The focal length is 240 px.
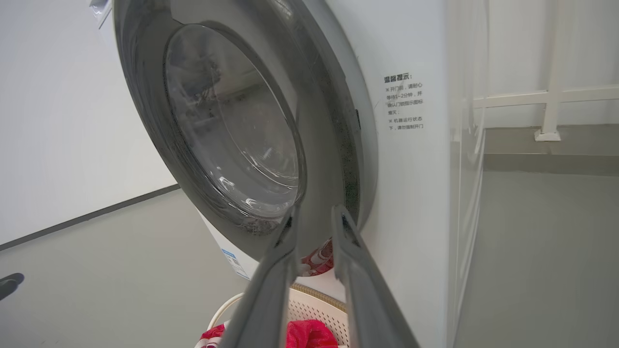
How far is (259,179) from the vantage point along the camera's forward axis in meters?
0.50

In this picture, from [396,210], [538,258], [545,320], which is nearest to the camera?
[396,210]

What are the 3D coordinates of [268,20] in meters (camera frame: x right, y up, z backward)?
(-0.032, 0.124, -0.189)

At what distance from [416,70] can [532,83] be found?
1.00 meters

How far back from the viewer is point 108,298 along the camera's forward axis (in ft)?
2.83

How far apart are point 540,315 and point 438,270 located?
1.271 ft

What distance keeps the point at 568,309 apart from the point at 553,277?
0.08 metres

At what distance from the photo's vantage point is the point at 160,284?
85.1 centimetres

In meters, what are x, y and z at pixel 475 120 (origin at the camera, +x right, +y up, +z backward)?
(0.242, 0.076, -0.335)

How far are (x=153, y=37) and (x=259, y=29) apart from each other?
0.23 metres

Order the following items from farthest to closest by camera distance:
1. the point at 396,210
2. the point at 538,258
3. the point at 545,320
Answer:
the point at 538,258
the point at 545,320
the point at 396,210

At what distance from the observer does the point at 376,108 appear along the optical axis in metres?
0.22

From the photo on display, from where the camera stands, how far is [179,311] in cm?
71.8

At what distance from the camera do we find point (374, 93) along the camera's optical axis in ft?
0.71

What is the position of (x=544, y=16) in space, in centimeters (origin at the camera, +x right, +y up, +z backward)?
(77.7, 51.7, -72.5)

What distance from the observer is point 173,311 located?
2.366ft

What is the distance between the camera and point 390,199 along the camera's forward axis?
0.868 feet

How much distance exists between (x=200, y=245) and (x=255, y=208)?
0.67 meters

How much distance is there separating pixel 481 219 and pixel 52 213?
2.06 meters

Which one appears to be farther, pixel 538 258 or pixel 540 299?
pixel 538 258

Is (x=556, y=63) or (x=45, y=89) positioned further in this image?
(x=45, y=89)

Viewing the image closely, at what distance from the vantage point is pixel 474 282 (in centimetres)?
54.3

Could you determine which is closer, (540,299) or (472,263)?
(540,299)
